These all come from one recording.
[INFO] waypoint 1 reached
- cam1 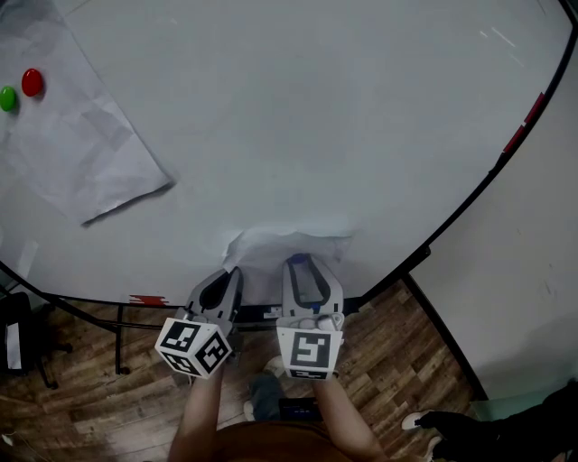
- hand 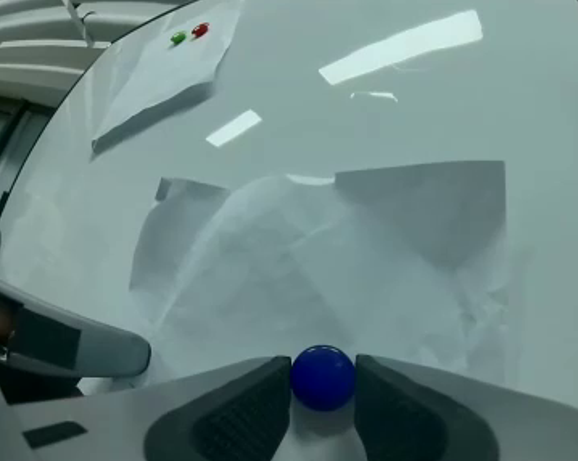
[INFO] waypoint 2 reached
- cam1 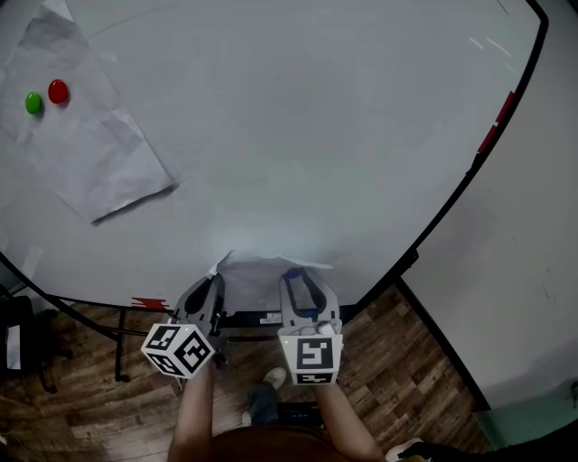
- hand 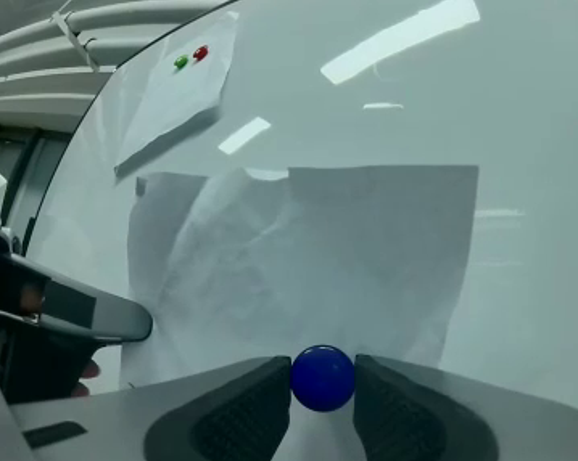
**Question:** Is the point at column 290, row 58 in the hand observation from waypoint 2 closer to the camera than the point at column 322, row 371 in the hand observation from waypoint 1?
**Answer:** nope

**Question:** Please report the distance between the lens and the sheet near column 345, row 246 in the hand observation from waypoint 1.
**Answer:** 116 mm

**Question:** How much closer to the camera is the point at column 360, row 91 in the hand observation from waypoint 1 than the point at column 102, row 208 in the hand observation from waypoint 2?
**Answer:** 159 mm

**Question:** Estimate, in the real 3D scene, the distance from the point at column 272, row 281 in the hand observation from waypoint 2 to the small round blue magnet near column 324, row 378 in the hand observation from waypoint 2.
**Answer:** 69 mm

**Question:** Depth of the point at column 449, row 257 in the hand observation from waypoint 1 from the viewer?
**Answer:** 95 mm

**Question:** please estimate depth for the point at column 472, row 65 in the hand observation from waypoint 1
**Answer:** 134 mm

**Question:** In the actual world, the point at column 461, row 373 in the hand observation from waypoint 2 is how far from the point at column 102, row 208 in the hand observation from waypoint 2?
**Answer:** 432 mm

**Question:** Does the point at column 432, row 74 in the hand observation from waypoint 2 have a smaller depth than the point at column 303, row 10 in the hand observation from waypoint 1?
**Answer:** yep

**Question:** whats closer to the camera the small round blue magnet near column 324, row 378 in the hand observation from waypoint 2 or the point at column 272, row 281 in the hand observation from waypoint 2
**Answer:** the small round blue magnet near column 324, row 378 in the hand observation from waypoint 2

